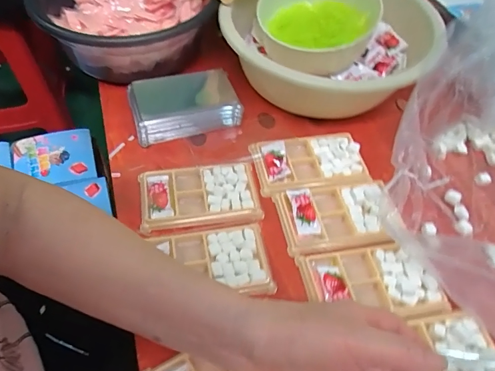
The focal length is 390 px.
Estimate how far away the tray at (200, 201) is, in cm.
44.5
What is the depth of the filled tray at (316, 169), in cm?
47.4
